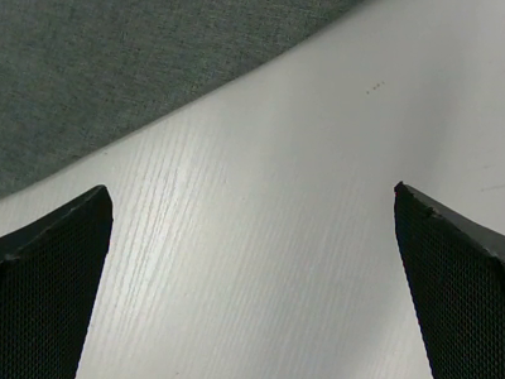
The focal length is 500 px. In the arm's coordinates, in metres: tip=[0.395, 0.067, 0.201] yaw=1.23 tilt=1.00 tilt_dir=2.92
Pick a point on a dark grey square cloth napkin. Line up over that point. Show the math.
Dark grey square cloth napkin: at (44, 10)
Going straight down, the gripper lands at: (304, 187)
Error right in the picture ≈ -0.199 m
Error up in the picture ≈ 0.137 m
Picture right, in the arm's axes = (cos(yaw), sin(yaw)) = (cos(1.23), sin(1.23)) = (0.334, 0.942)
Picture up, in the arm's axes = (-sin(yaw), cos(yaw)) = (-0.942, 0.334)
Move = error right × picture right + error up × picture up = -0.199 × (0.334, 0.942) + 0.137 × (-0.942, 0.334) = (-0.196, -0.142) m
Target = tip + move = (0.395, 0.067) + (-0.196, -0.142) = (0.199, -0.075) m
Distance to move = √((-0.196)² + (-0.142)²) = 0.242 m
Lined up before the move (within 0.02 m)? 0.242 ≥ 0.02, so no
